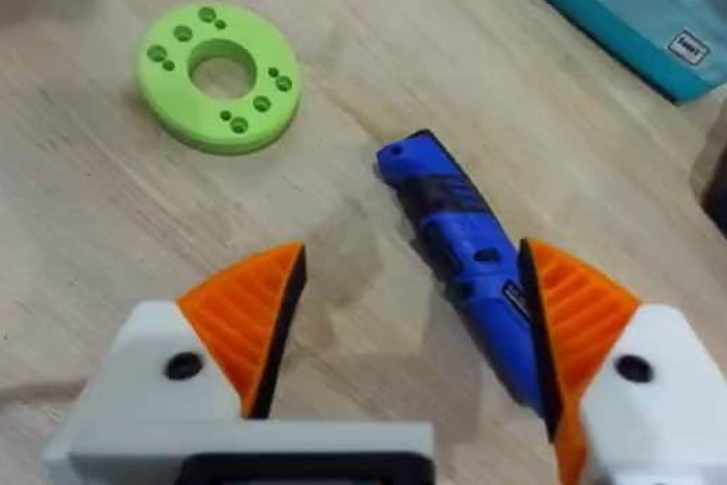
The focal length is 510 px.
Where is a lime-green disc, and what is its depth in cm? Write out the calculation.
Pixel: (204, 31)
Edges: (137, 78), (299, 78)
Span in pixels = 299 - 137 = 162 px
Actual span ~ 8.7 cm
Depth = focal length * actual span / span in pixels = 510 * 8.7 / 162 = 27.4 cm
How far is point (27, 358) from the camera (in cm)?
24.7
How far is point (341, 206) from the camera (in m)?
0.321
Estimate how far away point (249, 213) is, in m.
0.299
